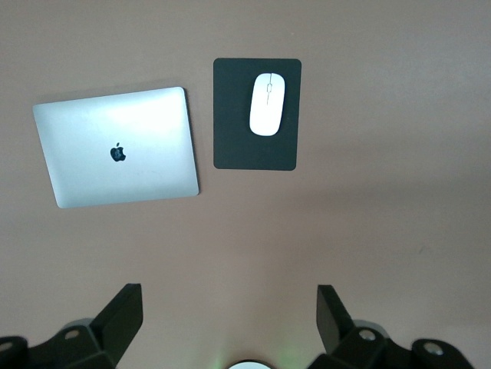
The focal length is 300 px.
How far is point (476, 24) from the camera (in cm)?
52.6
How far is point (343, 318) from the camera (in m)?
0.12
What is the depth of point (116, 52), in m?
0.56
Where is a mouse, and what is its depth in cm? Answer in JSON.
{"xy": [268, 92], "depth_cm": 54.4}
